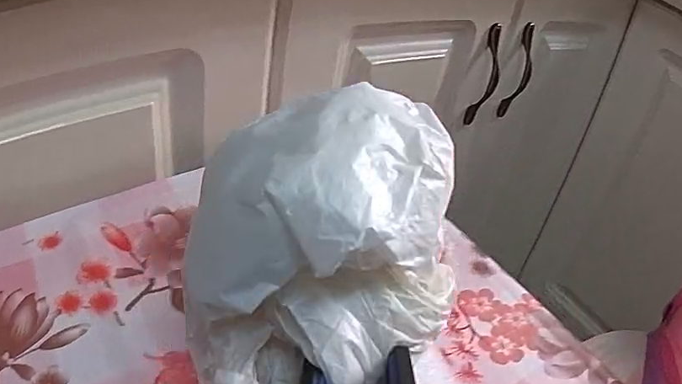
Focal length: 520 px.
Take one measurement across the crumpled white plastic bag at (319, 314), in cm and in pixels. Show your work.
Physical size ≈ 5.9 cm
Opposite edges: (183, 282), (428, 341)
Apparent size = √((428 − 183)² + (341 − 282)²) = 252 px
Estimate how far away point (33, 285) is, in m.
0.28
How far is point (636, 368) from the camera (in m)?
0.35
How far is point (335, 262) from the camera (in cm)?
10.1
